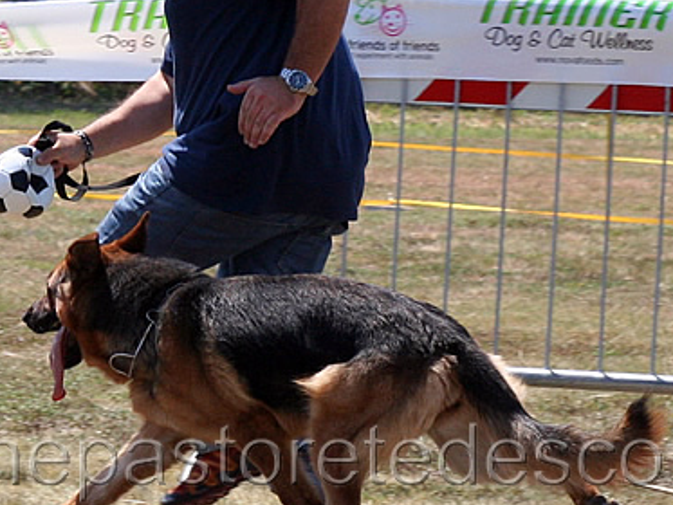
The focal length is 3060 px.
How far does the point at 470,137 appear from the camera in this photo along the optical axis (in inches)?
1140

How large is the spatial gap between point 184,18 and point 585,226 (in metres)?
12.1

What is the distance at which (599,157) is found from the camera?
25.4 meters

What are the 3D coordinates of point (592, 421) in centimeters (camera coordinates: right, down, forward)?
(94, 62, 1130)

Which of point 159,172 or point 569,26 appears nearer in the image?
point 159,172

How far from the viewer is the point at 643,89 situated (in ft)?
37.3

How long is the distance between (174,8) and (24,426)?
9.45 feet

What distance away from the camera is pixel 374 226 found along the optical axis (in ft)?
64.1

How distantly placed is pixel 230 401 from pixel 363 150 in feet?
3.19

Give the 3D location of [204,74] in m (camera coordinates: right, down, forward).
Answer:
(-0.35, -0.48, 8.18)

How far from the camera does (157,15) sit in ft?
39.6

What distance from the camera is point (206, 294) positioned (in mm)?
7801

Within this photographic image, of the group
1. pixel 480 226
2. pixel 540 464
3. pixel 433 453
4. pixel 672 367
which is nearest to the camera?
pixel 540 464

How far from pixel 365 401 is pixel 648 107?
4.05 metres

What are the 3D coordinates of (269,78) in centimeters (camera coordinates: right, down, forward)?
(-17, -44, 773)

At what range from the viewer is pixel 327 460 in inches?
303

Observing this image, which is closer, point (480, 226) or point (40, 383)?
point (40, 383)

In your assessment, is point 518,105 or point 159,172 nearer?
point 159,172

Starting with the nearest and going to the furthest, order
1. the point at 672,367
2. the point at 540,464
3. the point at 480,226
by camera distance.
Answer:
1. the point at 540,464
2. the point at 672,367
3. the point at 480,226

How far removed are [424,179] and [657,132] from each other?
731 centimetres

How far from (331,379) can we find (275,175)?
775 millimetres

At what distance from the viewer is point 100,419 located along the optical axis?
10938 mm

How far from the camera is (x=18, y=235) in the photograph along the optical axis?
59.9 feet
